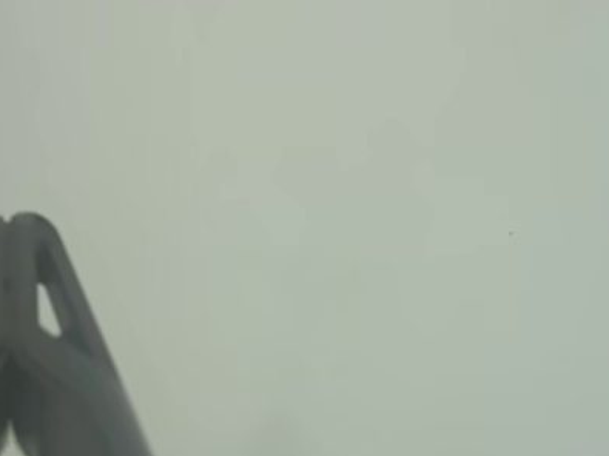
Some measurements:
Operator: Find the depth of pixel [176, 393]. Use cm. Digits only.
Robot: 88.8
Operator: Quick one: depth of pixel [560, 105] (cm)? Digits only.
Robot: 75.6
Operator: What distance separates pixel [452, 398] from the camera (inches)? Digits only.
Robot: 38.5
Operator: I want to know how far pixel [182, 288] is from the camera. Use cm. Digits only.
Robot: 78.8
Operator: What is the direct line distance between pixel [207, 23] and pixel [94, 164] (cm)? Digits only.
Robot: 16.2
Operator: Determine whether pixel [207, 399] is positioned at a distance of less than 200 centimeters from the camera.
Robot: yes
